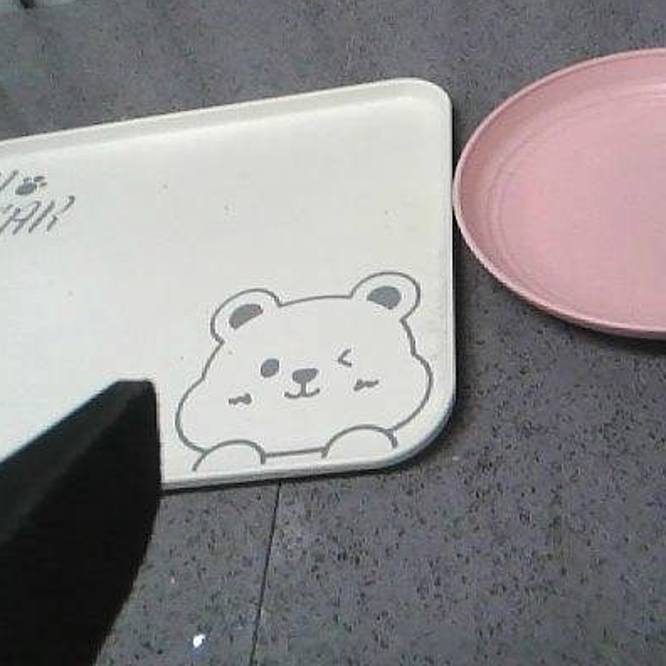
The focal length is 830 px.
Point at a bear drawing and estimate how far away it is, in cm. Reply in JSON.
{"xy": [318, 375], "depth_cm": 37.8}
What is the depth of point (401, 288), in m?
0.405
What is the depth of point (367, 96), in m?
0.524
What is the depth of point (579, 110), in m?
0.464
